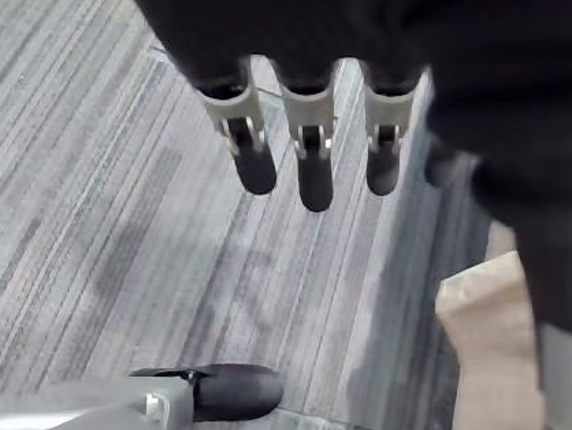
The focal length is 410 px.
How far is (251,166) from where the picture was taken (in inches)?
6.25

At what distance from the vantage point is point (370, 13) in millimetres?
66

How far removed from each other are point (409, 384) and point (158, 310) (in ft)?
1.200

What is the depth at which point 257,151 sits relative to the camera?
153 mm

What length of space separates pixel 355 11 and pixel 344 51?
0.012 meters

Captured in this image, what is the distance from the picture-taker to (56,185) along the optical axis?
2.115ft

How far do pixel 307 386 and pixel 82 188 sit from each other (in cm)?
41.7

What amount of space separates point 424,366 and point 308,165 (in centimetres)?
50.0

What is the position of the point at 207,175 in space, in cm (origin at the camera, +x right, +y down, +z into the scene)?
(-11.4, -5.7, 66.6)

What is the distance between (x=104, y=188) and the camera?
647 millimetres

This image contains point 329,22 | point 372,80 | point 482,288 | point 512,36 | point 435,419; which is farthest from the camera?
point 435,419

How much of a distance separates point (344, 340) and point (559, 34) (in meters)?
0.574

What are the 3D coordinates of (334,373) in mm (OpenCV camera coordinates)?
(67, 222, 560)

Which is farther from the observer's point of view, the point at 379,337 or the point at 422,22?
the point at 379,337

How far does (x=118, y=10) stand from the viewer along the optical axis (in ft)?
2.529

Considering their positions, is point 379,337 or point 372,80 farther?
point 379,337

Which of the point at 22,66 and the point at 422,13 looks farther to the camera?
the point at 22,66

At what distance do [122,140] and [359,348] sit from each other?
0.464m

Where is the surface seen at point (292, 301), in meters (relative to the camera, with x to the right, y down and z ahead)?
(0.009, 0.126, 0.596)

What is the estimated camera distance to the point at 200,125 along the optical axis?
69.8 centimetres

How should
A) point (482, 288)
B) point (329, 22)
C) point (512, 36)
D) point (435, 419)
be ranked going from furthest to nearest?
point (435, 419), point (482, 288), point (329, 22), point (512, 36)

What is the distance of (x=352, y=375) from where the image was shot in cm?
56.0

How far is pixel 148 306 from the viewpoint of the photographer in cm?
58.4
